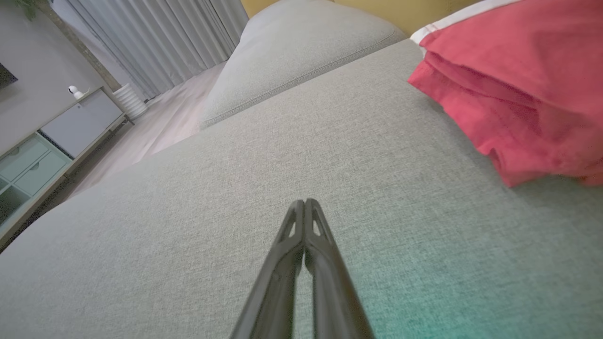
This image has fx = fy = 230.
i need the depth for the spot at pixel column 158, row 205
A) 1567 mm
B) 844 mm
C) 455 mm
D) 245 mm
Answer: D
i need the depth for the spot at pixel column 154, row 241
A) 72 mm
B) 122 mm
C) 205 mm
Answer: C
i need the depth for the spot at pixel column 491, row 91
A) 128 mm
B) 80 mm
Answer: A
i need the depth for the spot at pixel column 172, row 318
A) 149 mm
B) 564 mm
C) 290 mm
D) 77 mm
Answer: A
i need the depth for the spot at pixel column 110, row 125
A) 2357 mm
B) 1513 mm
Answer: A
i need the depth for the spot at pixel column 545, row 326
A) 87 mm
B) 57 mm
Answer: A
